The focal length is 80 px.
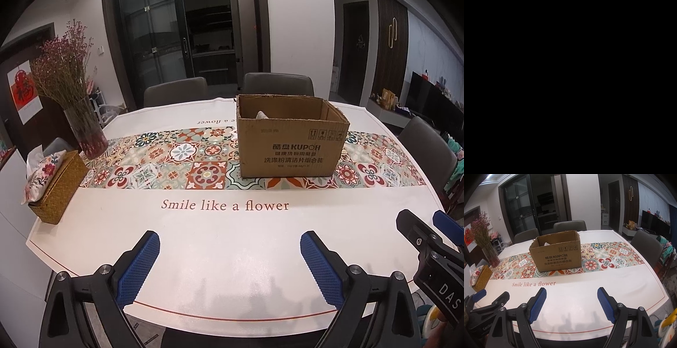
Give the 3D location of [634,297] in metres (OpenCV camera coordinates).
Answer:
(0.271, 0.135, 0.258)

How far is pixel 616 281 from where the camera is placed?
0.338 metres

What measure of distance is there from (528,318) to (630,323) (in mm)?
325

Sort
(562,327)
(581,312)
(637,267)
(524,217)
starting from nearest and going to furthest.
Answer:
(562,327)
(581,312)
(637,267)
(524,217)

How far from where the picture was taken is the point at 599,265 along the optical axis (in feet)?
1.390

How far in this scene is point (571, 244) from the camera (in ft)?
1.096

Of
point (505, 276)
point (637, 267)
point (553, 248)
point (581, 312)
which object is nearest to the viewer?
point (581, 312)

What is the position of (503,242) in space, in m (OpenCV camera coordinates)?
(-1.869, -0.660, 1.600)

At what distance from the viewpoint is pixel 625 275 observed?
35.2cm

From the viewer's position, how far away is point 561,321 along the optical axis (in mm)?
243

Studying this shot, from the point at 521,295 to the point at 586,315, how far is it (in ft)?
1.032

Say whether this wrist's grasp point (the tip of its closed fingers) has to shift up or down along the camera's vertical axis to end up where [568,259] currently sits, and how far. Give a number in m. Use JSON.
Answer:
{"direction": "up", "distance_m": 0.071}

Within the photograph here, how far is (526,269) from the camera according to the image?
47.1 centimetres

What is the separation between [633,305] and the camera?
0.235m

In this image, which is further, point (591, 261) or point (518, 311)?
point (591, 261)

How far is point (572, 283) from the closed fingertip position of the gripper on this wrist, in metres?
0.239

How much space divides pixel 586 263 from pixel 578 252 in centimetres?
10.9

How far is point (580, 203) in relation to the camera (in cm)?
121.0

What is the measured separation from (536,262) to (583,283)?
0.248 meters

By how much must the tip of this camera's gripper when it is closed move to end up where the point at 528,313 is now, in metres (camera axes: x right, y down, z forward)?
(-0.045, 0.012, -0.063)

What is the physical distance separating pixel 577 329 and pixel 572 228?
89.5 cm

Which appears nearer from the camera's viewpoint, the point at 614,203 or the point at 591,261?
the point at 591,261

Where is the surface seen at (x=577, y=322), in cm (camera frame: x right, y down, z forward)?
(2.0, 19.4, 23.5)

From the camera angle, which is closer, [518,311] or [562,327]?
[518,311]

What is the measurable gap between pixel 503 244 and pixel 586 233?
1.993 m

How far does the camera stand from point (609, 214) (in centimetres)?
291.4

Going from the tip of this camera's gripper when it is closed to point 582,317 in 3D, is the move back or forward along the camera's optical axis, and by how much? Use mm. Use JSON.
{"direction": "forward", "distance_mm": 119}
